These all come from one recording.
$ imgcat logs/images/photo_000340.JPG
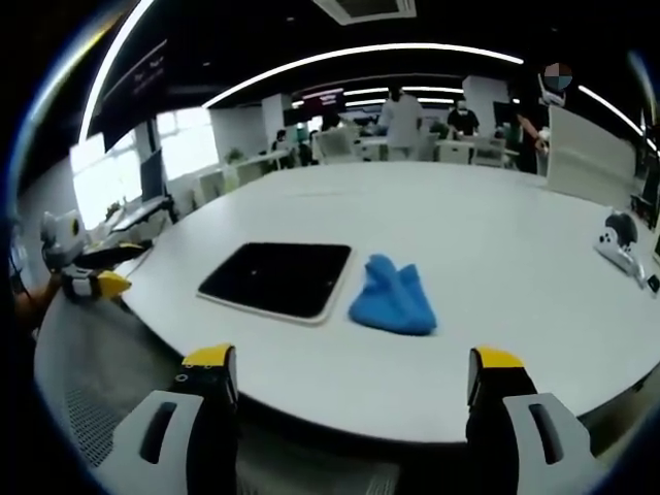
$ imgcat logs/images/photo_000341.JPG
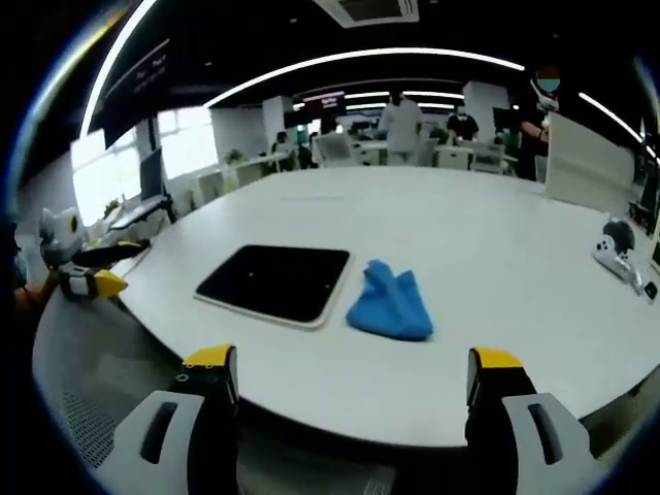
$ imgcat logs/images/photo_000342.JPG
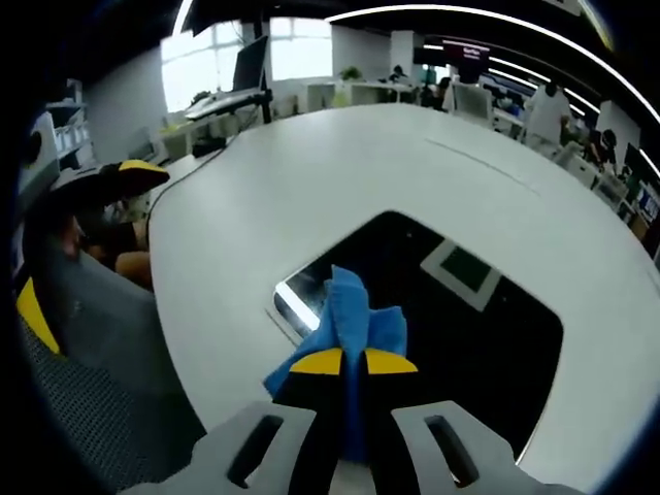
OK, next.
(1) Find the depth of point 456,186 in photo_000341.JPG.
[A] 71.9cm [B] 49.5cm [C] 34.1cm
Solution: [A] 71.9cm
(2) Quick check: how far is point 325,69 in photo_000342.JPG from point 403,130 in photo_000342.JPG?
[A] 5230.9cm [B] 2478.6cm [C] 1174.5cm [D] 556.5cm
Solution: [D] 556.5cm
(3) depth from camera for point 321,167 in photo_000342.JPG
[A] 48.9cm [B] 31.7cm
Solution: [B] 31.7cm
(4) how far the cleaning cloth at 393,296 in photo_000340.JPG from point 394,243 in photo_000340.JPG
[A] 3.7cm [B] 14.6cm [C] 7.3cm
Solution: [B] 14.6cm
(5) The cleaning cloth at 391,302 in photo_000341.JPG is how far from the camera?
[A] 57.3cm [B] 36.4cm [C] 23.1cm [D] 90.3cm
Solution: [C] 23.1cm
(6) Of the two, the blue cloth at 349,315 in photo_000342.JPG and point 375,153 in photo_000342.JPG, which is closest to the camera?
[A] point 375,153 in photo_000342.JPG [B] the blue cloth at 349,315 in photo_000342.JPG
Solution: [B] the blue cloth at 349,315 in photo_000342.JPG
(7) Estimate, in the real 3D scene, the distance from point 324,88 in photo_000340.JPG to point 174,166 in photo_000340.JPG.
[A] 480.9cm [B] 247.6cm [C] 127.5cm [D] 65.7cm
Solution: [A] 480.9cm
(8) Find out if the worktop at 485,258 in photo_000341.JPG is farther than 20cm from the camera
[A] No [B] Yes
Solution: [B] Yes
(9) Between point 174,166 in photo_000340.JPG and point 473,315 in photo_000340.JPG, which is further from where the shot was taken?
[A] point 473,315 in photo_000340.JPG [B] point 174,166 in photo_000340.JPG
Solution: [B] point 174,166 in photo_000340.JPG
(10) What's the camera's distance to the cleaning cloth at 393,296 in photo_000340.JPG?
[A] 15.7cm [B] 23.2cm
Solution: [B] 23.2cm
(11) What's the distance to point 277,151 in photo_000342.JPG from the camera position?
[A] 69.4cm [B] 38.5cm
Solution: [B] 38.5cm
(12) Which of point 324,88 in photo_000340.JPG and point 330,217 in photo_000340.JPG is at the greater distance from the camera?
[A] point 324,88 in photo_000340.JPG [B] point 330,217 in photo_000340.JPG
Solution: [A] point 324,88 in photo_000340.JPG
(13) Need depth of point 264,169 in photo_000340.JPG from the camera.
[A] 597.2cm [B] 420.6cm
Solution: [B] 420.6cm
